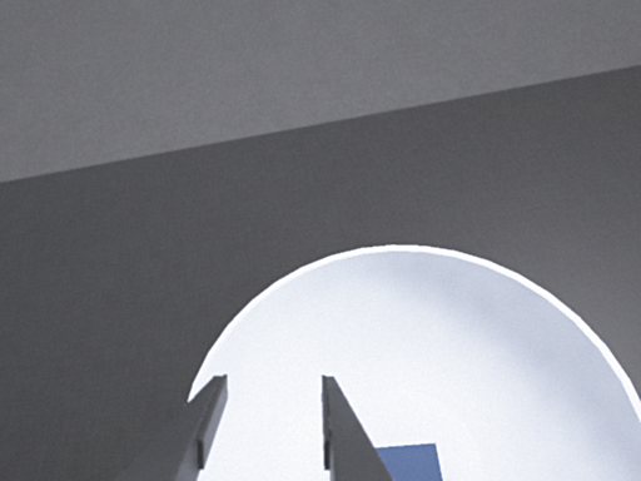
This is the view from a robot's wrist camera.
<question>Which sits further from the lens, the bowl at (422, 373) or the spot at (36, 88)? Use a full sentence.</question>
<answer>Of the spot at (36, 88) and the bowl at (422, 373), the one with the larger depth is the spot at (36, 88).</answer>
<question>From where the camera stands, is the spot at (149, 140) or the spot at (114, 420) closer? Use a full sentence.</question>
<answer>Checking the spot at (149, 140) against the spot at (114, 420), the one with less depth is the spot at (114, 420).</answer>
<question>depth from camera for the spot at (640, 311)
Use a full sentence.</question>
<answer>The z-distance from the camera to the spot at (640, 311) is 27.4 cm.</answer>
